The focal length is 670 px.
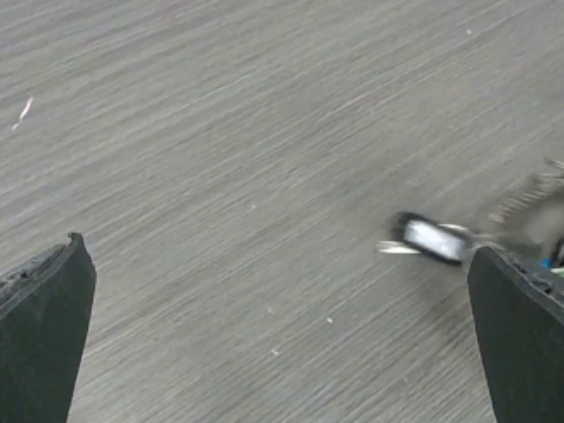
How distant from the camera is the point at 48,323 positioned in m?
0.12

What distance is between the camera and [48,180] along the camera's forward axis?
0.37 metres

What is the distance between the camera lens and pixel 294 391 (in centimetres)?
33.5

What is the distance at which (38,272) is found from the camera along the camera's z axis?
0.12 meters

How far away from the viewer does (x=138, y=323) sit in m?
0.34

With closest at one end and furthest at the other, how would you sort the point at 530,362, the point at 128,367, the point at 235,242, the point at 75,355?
1. the point at 530,362
2. the point at 75,355
3. the point at 128,367
4. the point at 235,242

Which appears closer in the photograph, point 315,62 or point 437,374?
point 437,374

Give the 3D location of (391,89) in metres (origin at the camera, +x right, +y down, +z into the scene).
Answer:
(0.073, -0.081, 0.438)

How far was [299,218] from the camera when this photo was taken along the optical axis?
0.38 metres

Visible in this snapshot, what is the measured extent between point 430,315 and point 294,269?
3.08 inches

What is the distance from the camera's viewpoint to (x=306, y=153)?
0.41 meters

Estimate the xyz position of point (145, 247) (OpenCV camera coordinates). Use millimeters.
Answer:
(-73, 19, 361)

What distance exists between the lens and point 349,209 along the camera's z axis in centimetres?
38.9

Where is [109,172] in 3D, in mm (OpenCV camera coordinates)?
(-97, -22, 380)

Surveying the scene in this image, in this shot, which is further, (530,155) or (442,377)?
(530,155)

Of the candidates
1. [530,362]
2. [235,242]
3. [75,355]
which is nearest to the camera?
[530,362]

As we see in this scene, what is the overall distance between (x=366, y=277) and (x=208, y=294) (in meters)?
0.09

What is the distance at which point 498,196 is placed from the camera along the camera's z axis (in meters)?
0.41

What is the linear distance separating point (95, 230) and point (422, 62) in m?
0.24

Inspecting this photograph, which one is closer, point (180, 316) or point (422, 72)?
point (180, 316)

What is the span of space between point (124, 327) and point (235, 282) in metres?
0.06

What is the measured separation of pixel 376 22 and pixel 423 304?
0.21m

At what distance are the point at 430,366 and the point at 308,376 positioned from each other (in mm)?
66
